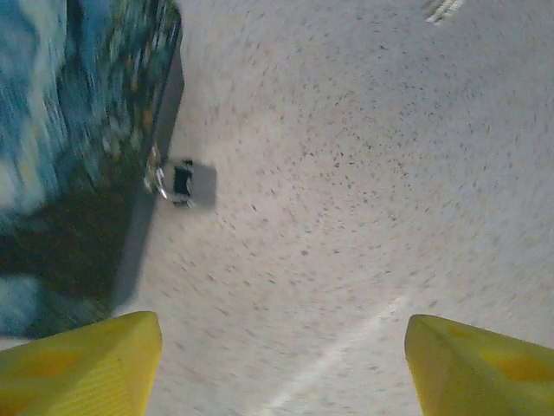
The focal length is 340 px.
Of the box at (87, 130) and the padlock at (183, 182), the lower depth value goes to the box.
In camera coordinates, the spot at pixel (403, 47) has a depth of 0.283 m.
The spot at pixel (3, 146) has a depth from the camera of 0.145 m.
The z-distance from the camera to the spot at pixel (273, 113) is 0.252 m.
The distance between the lens and the spot at pixel (249, 77) is 0.252 m.
The depth of the spot at pixel (199, 188) is 0.234 m.
Between the spot at pixel (137, 202) and the spot at pixel (339, 54), the greater distance from the camera belongs to the spot at pixel (339, 54).
